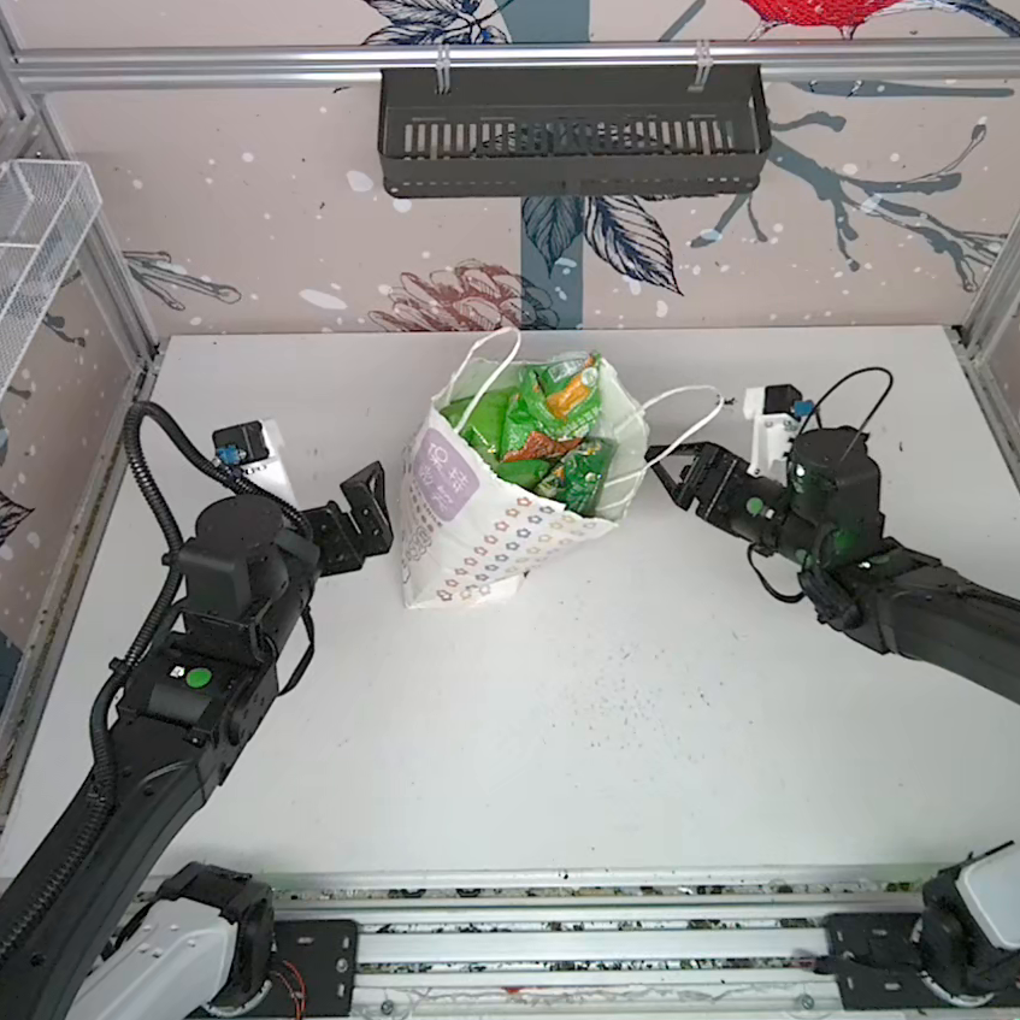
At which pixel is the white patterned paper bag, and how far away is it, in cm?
(510, 460), 87.0 cm
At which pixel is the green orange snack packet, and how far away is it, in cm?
(561, 404), 88.4 cm
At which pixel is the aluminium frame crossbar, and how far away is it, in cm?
(43, 64), 93.5 cm
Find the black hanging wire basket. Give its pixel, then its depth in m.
(503, 133), 1.076 m
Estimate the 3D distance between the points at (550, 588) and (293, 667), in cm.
38.6
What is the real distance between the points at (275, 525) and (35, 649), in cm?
58.9
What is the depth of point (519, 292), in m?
1.220
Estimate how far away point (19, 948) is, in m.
0.429
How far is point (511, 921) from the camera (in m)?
0.777
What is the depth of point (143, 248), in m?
1.145
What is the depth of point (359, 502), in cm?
70.8
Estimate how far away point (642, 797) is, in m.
0.848
